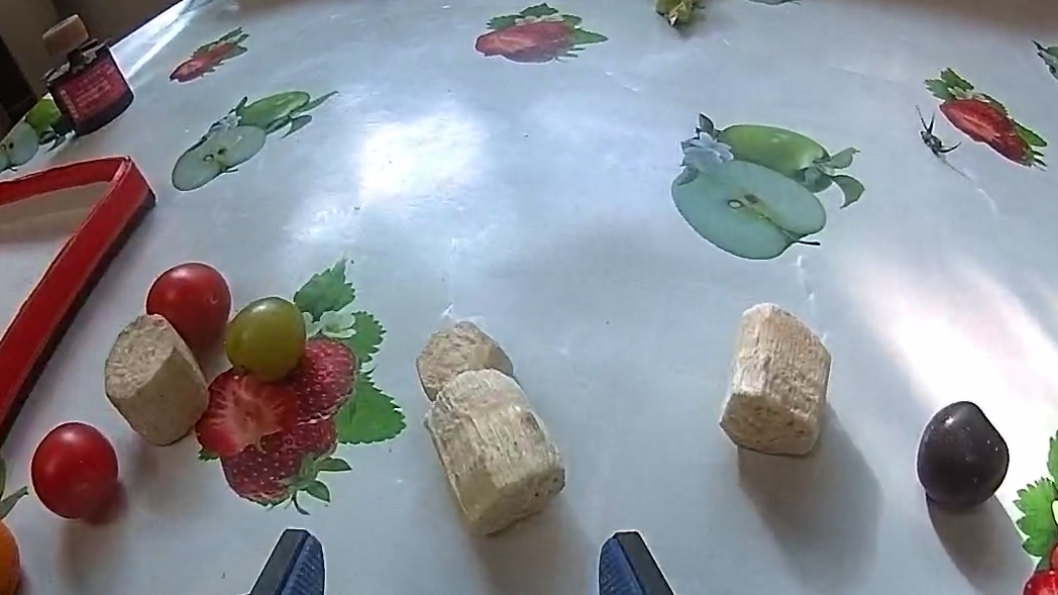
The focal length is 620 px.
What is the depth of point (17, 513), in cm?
19.3
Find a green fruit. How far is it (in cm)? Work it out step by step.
Location: (265, 336)
Edges: (257, 378), (274, 296)
Span in the image = √((274 - 257)² + (378 - 296)²) = 84 px
Actual span ≈ 2.7 cm
Distance from the camera = focal length · actual span / span in the image = 620 · 2.7 / 84 = 19.9 cm
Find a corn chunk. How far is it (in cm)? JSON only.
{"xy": [494, 451], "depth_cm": 14.3}
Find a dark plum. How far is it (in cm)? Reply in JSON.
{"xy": [961, 453], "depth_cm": 12.0}
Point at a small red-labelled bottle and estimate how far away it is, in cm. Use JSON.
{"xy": [88, 83], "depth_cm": 36.8}
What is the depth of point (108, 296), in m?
0.256
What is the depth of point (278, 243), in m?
0.247
